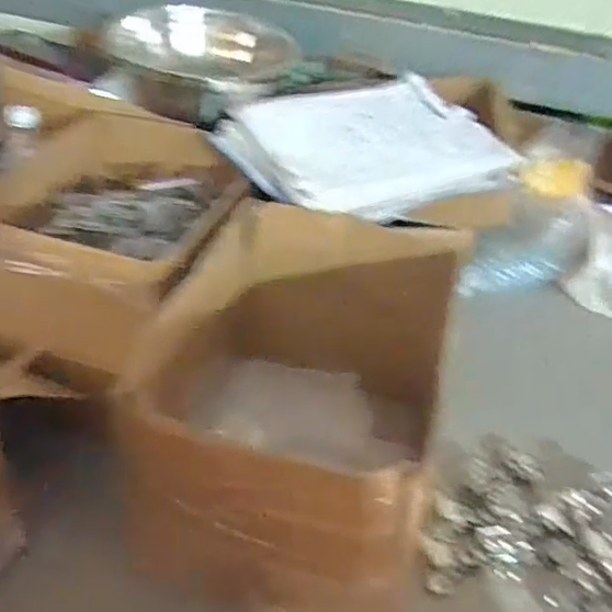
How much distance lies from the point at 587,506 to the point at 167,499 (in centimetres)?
45.1

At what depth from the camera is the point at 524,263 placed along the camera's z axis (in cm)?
95.6

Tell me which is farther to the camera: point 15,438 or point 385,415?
point 15,438

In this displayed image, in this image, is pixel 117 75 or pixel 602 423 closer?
pixel 117 75

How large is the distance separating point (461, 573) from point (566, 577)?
0.356 ft

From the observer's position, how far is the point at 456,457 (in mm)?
699

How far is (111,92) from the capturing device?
2.849ft

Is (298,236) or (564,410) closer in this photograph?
(298,236)

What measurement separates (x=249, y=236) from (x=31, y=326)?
25.5cm

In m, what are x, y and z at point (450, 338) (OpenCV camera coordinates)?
(0.228, 0.051, 0.986)

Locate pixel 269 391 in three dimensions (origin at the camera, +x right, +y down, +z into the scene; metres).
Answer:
(-0.045, 0.105, 0.771)

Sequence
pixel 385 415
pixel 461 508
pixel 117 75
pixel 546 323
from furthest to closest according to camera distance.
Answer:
pixel 546 323 > pixel 117 75 > pixel 385 415 > pixel 461 508

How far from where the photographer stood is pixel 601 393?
38.85 inches

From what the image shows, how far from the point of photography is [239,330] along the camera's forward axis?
0.775m

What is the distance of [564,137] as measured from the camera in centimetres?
118.5

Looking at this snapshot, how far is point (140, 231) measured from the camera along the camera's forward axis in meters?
0.684

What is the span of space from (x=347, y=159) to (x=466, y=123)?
17.7 centimetres

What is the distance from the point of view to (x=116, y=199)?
27.83 inches

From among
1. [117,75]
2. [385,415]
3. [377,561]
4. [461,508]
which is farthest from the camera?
[117,75]

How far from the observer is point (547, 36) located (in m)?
1.140

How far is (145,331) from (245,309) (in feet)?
0.938

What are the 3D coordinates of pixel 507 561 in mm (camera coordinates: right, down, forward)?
(197, 250, 612)
